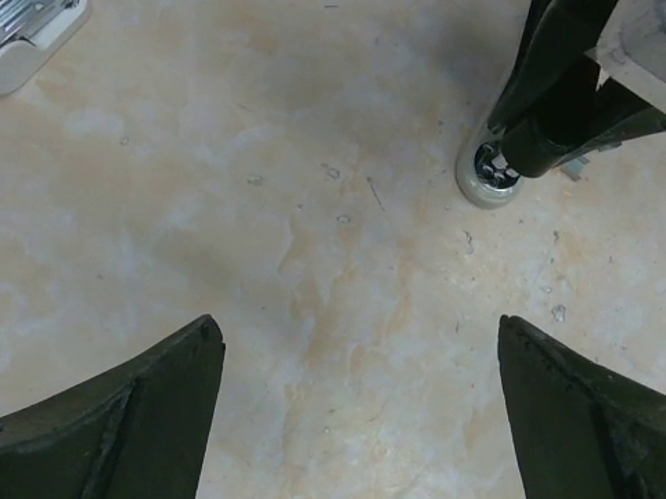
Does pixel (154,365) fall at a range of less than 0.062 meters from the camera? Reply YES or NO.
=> NO.
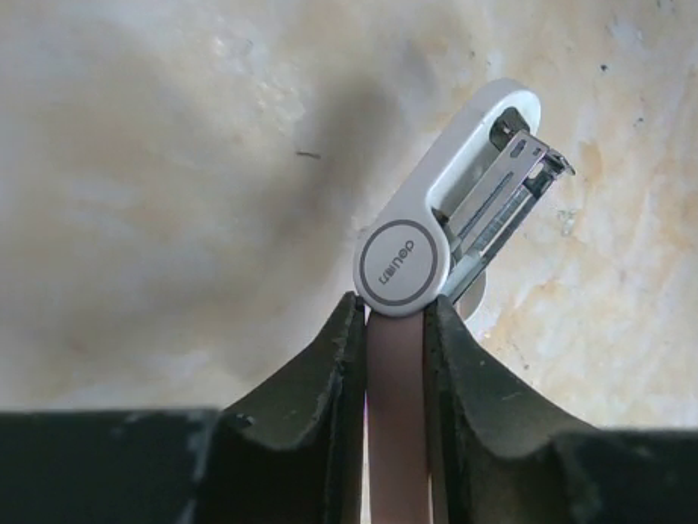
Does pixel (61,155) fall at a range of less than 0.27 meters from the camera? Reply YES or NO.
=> YES.
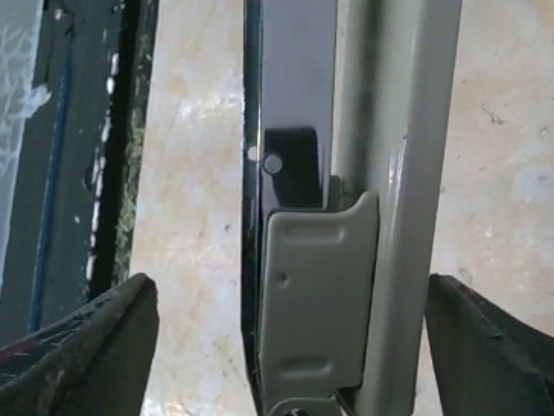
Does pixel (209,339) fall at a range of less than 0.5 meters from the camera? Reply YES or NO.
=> YES.
